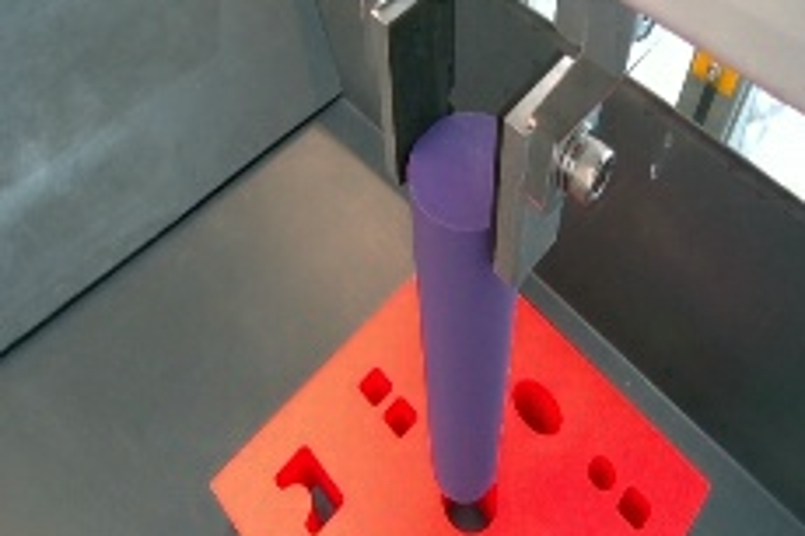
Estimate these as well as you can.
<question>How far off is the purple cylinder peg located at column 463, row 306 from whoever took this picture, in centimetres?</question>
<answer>15.8 cm.</answer>
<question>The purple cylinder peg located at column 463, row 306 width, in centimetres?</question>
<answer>2.8 cm.</answer>
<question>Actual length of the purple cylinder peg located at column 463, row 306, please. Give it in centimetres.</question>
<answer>13.6 cm.</answer>
